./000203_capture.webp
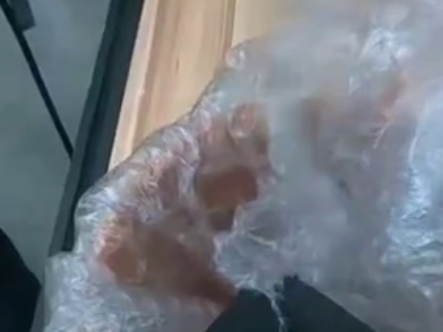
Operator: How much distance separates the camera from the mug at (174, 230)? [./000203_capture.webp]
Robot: 0.131 meters.
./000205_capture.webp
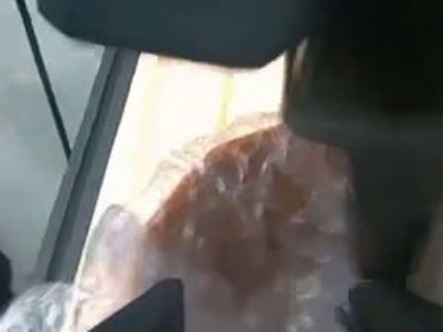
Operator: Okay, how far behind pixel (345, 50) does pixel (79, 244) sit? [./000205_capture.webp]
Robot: 0.137 meters.
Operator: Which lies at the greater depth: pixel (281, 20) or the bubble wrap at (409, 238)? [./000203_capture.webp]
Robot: Pixel (281, 20).
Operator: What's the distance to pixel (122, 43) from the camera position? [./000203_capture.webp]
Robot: 0.264 meters.
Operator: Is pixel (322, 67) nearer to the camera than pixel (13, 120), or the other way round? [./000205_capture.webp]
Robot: Pixel (322, 67).
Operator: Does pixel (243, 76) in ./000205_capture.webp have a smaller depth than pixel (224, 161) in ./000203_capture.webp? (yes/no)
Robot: No.
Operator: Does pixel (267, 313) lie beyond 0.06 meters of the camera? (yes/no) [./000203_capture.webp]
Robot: Yes.
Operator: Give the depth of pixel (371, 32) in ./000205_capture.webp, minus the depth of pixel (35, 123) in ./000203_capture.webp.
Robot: -1.078 meters.
